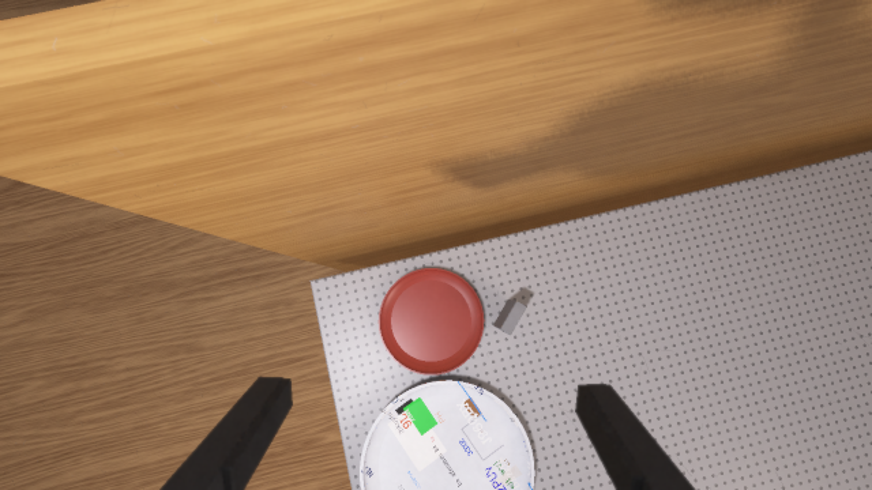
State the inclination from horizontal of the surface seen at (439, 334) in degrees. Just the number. 0
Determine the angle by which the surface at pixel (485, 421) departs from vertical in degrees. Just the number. 90
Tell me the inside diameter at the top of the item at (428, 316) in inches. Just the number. 5.0
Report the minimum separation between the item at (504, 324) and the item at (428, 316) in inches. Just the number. 0.5
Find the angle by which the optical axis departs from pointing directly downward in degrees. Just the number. 7
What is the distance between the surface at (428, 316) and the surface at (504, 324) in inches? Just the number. 3.9
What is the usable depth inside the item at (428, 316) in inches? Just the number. 0.3
